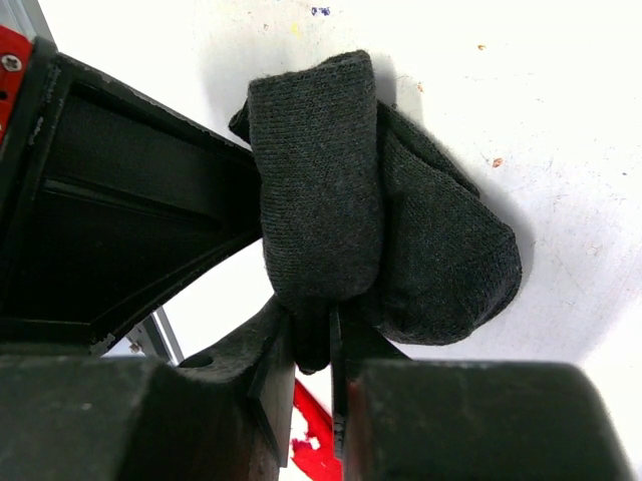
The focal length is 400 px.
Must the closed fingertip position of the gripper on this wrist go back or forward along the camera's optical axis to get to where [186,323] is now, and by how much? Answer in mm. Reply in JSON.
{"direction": "forward", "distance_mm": 161}

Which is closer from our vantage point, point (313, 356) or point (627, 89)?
point (627, 89)

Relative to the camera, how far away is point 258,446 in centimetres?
6.7

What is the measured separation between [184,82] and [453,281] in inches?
5.08

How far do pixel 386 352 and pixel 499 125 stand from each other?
60 mm

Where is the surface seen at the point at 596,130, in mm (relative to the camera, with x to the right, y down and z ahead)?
(57, -23, 83)

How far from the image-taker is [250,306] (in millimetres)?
226

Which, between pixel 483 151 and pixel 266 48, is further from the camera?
pixel 266 48

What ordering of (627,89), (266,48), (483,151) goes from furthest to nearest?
(266,48)
(483,151)
(627,89)

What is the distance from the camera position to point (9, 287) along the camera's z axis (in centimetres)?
8.0

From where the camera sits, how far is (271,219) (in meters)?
0.11

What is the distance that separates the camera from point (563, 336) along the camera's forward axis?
0.372 feet

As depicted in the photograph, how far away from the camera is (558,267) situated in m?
0.10

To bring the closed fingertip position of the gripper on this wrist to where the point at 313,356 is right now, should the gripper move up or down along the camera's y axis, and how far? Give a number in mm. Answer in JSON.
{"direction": "down", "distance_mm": 19}

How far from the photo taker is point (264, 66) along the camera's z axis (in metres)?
0.13

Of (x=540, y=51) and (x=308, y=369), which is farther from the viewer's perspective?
(x=308, y=369)

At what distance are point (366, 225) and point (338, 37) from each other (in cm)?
5.3

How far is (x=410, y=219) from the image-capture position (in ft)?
0.36

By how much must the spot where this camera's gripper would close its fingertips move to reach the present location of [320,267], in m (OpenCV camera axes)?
(0.003, -0.010, -0.038)

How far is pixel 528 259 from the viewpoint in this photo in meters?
0.11

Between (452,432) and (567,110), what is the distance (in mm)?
81

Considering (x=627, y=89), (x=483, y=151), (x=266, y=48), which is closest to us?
(x=627, y=89)

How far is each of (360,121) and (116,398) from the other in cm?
8.5

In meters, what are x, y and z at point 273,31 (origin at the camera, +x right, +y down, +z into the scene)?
(-0.017, -0.064, 0.120)

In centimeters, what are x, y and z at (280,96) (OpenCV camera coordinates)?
(-1.2, -3.5, 9.7)

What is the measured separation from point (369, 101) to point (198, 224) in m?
0.06

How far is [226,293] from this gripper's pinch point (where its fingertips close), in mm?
104
